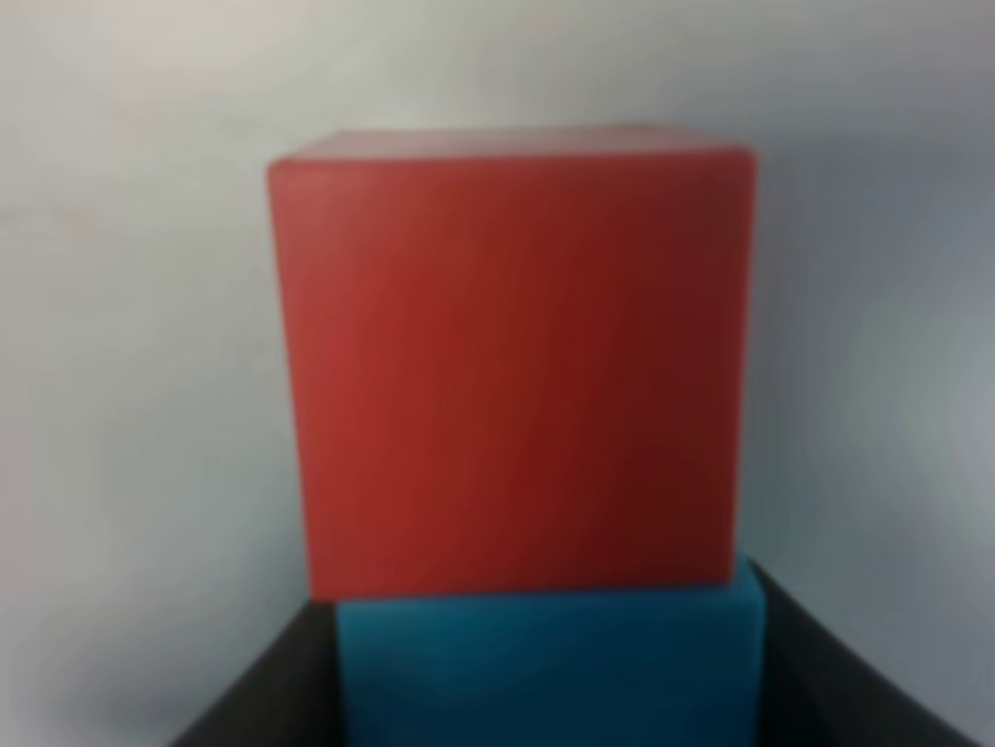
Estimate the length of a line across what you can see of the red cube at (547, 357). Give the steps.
Physical span: about 4.3 cm
Opposite edges: (291, 368), (742, 349)
Span in pixels = sqrt((742 - 291)^2 + (368 - 349)^2) = 451 px
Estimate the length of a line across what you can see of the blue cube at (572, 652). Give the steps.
Physical span: about 4.4 cm
Opposite edges: (341, 652), (761, 652)
Span in pixels = 761 - 341 = 420 px
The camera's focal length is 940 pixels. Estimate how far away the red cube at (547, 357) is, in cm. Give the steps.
Depth = focal length * physical span / span in pixels = 940 * 4.3 / 451 = 9.0 cm
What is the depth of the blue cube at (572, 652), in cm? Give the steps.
Depth = focal length * physical span / span in pixels = 940 * 4.4 / 420 = 9.8 cm
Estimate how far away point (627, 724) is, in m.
0.102
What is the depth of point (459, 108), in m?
0.122
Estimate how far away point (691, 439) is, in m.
0.093
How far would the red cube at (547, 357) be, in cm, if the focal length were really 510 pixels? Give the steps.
Depth = focal length * physical span / span in pixels = 510 * 4.3 / 451 = 4.9 cm
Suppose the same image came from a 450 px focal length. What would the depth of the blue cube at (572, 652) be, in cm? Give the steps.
Depth = focal length * physical span / span in pixels = 450 * 4.4 / 420 = 4.7 cm
